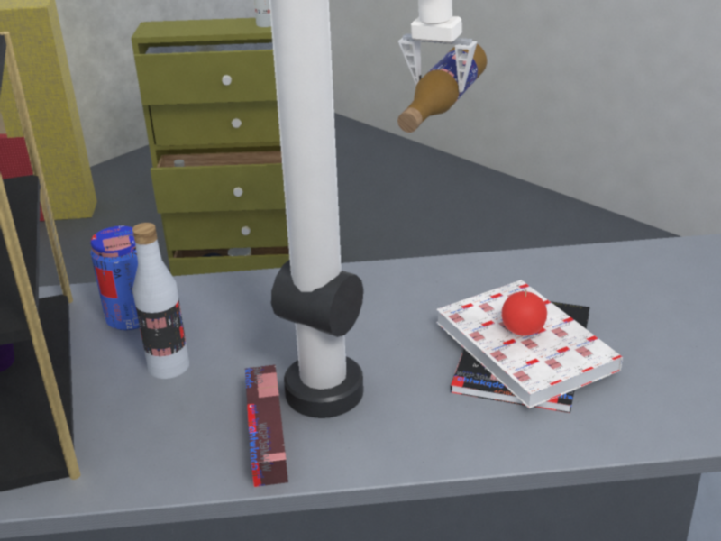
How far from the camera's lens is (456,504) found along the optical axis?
2288 mm

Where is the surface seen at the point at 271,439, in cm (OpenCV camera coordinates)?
(-11.1, 21.1, 116.2)

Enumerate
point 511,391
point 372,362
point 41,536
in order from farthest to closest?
point 41,536 > point 372,362 > point 511,391

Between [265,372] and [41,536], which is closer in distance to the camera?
[265,372]

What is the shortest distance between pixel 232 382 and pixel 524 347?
0.417m

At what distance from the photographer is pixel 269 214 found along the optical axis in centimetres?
294.4

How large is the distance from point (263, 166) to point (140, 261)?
156.1 centimetres

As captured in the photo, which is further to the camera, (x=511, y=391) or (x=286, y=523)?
(x=286, y=523)

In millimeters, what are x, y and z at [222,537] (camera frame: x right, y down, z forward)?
(-330, 638, 2224)

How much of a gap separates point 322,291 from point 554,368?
1.133 ft

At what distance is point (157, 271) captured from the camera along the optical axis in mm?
1261

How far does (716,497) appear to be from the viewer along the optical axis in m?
1.893

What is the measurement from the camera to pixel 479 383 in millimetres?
1282

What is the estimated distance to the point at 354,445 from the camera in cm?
120.6

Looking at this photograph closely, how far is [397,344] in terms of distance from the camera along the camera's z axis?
138.7cm

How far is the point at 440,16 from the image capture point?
4.214ft

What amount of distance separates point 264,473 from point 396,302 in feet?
1.420

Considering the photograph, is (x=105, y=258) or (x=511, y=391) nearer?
(x=511, y=391)

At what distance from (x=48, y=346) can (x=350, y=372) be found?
46.5 centimetres

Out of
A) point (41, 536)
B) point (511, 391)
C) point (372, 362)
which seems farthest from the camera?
point (41, 536)

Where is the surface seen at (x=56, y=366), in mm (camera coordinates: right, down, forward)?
(-440, 139, 1346)

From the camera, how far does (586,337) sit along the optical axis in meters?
1.322

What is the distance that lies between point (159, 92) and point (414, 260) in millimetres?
1388
